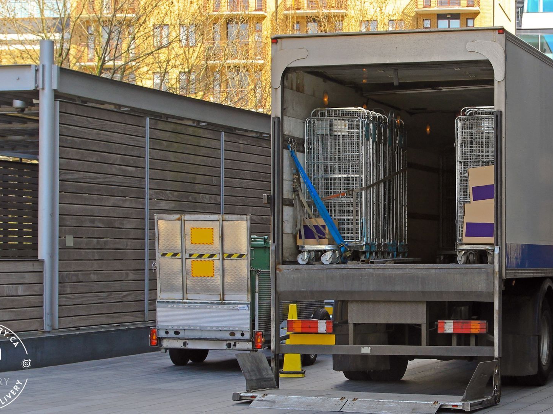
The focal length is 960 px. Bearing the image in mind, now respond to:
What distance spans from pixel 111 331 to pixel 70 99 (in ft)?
11.0

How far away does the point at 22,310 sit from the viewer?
1265 cm

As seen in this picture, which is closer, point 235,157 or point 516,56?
point 516,56

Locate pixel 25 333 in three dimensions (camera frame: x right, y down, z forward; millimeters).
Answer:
(-3290, 1660, 12684)

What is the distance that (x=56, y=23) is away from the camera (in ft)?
84.6

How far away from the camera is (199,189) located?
1596 centimetres

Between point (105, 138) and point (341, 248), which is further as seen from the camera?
point (105, 138)

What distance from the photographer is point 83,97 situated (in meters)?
13.4

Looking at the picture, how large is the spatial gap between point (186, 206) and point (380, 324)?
678cm

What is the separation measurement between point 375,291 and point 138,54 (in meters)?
19.4

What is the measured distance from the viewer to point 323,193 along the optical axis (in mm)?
10005

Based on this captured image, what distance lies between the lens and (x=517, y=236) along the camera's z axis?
360 inches

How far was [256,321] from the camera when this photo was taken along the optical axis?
460 inches

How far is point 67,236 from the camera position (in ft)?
44.0

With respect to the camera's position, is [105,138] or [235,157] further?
[235,157]

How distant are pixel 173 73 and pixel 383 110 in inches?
802

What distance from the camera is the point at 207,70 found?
30.0m

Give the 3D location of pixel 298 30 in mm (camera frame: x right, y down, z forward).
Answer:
(1071, -8552, 46458)

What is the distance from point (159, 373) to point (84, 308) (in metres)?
2.16

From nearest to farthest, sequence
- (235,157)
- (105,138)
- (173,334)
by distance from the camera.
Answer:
(173,334) → (105,138) → (235,157)

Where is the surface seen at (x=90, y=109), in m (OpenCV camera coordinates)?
(-2.65, -1.39, 13.77)

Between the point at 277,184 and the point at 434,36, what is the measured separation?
2.08 meters

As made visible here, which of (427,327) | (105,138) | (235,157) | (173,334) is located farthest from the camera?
(235,157)
